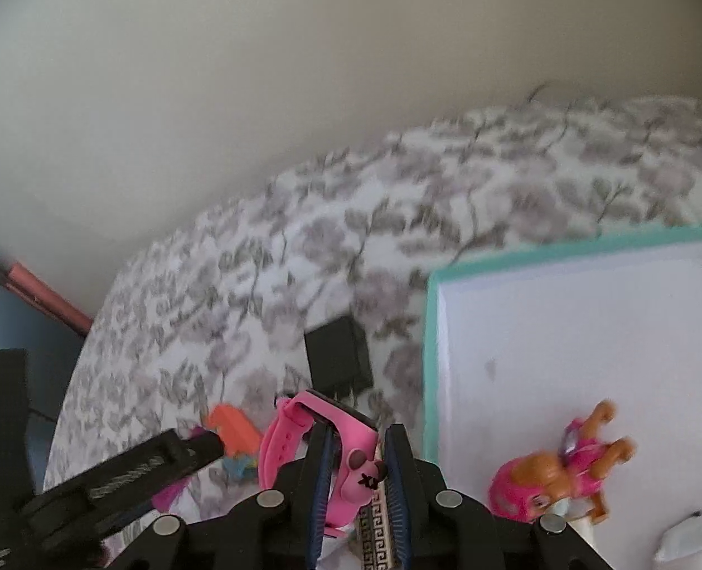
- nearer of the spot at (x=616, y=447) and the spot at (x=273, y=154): the spot at (x=616, y=447)
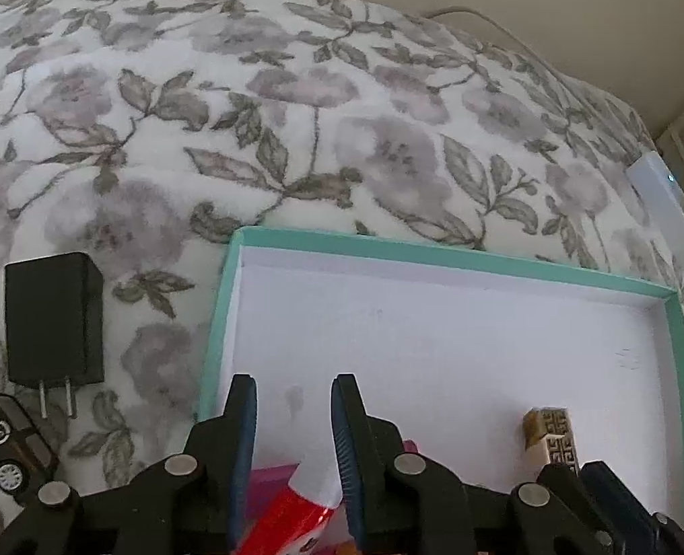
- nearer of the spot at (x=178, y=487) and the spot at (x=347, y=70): the spot at (x=178, y=487)
